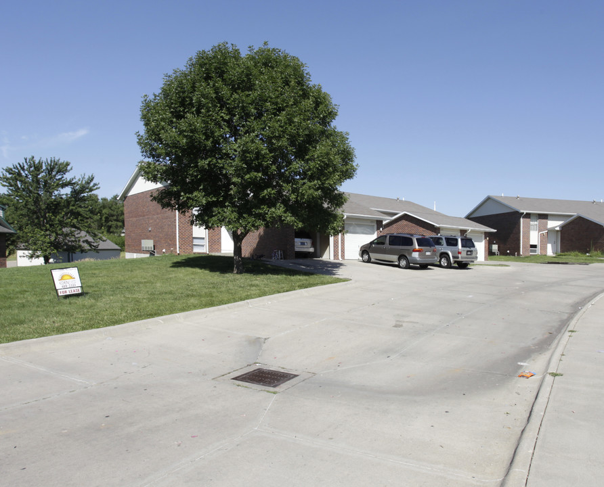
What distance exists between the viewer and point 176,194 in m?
16.0

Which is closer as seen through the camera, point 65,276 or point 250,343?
point 250,343

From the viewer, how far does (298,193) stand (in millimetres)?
13969

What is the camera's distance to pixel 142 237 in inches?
1196

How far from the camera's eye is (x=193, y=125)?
45.2 feet

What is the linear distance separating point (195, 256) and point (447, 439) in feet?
64.5

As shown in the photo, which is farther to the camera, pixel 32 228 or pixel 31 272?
pixel 32 228

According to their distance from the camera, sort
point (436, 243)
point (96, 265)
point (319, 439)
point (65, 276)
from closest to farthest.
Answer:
point (319, 439) → point (65, 276) → point (96, 265) → point (436, 243)

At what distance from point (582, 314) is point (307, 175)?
847 centimetres

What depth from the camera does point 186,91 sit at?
593 inches

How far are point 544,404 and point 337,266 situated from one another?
16.1 metres

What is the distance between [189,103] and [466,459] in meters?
14.1

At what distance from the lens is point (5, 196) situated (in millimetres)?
27047

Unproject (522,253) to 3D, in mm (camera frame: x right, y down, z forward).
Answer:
(20739, 988, 41469)

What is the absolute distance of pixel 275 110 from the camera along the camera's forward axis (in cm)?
1439

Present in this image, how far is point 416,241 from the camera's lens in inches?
871

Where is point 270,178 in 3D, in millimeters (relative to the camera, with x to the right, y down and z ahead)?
(-1038, -2153, 14523)

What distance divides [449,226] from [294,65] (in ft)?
64.0

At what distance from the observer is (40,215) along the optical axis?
27.6 m

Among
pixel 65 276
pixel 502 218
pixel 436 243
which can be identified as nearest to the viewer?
pixel 65 276

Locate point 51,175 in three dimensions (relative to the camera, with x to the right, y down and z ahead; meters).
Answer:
(-15.92, -4.33, 28.05)

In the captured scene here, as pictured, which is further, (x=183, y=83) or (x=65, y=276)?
(x=183, y=83)

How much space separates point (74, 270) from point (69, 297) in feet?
2.19
